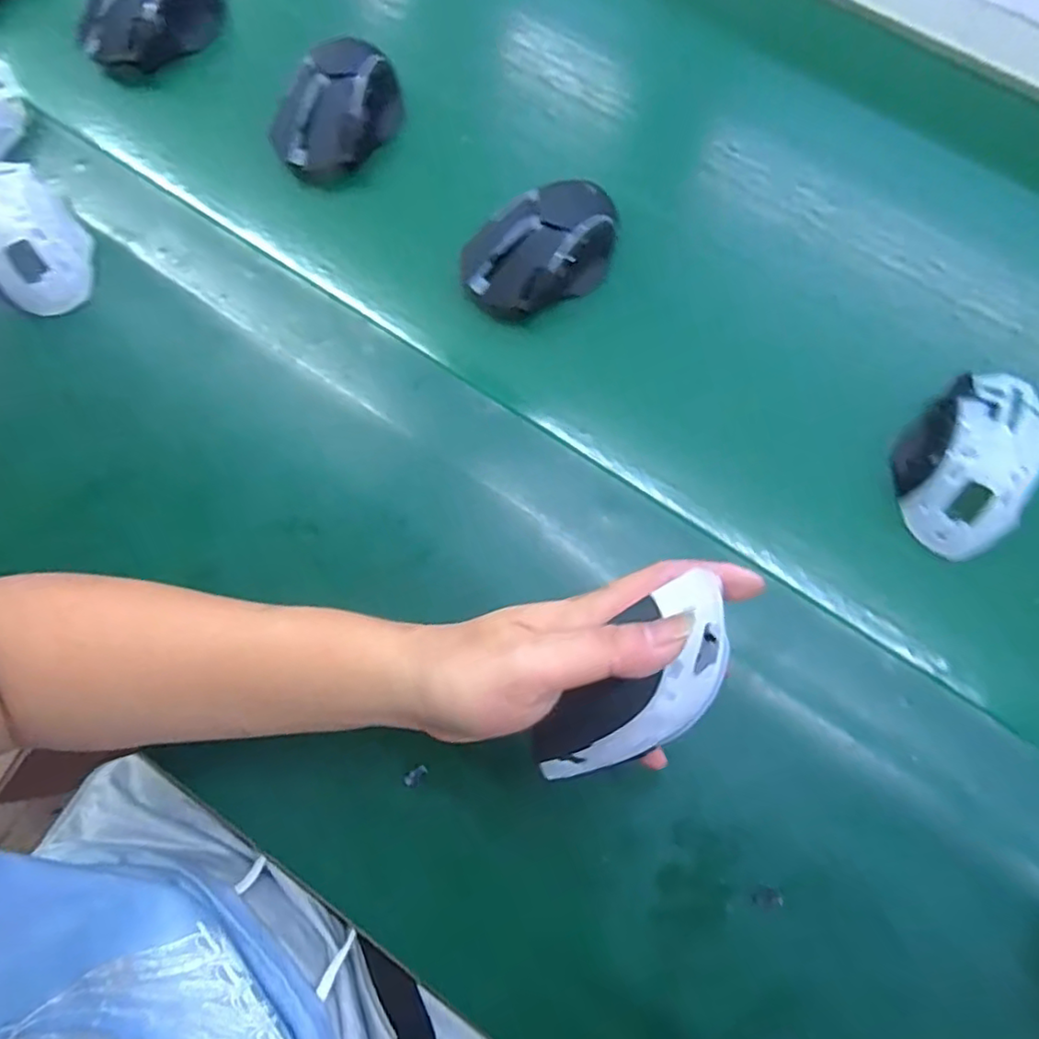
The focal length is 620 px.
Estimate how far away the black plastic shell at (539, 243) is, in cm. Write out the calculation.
Endpoints: (461, 283), (618, 216)
Physical size ≈ 11.1 cm
Apparent size = √((618 - 461)² + (283 - 216)²) = 171 px
Distance from the camera = focal length · physical size / apparent size = 620 · 11.1 / 171 = 40.2 cm
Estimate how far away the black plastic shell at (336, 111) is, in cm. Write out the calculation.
Endpoints: (280, 159), (390, 60)
Physical size ≈ 10.2 cm
Apparent size = √((390 - 280)² + (159 - 60)²) = 148 px
Distance from the camera = focal length · physical size / apparent size = 620 · 10.2 / 148 = 42.7 cm
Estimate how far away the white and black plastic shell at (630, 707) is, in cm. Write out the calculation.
Endpoints: (711, 571), (551, 781)
Physical size ≈ 11.6 cm
Apparent size = √((711 - 551)² + (781 - 571)²) = 264 px
Distance from the camera = focal length · physical size / apparent size = 620 · 11.6 / 264 = 27.2 cm
